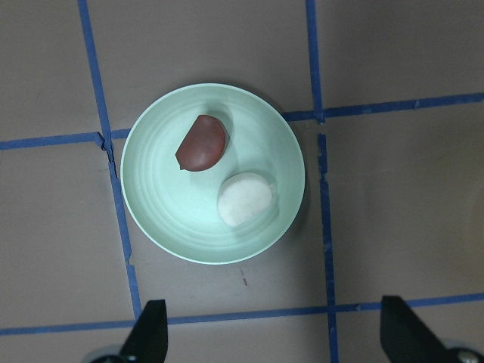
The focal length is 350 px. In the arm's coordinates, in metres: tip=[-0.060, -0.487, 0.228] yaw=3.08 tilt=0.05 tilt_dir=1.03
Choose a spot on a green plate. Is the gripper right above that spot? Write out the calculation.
Green plate: at (170, 200)
Going straight down, the gripper lands at: (261, 206)
Error right in the image ≈ -0.105 m
Error up in the image ≈ 0.001 m
Image right, in the arm's axes = (cos(yaw), sin(yaw)) = (cos(3.08), sin(3.08)) = (-0.998, 0.062)
Image up, in the arm's axes = (-sin(yaw), cos(yaw)) = (-0.062, -0.998)
Move = error right · image right + error up · image up = -0.105 · (-0.998, 0.062) + 0.001 · (-0.062, -0.998) = (0.105, -0.008) m
New position = tip + move = (-0.060, -0.487) + (0.105, -0.008) = (0.045, -0.495) m
Length of the move = √(0.105² + (-0.008)²) = 0.105 m
Lined up (within 0.02 m)? 0.105 ≥ 0.02, so no
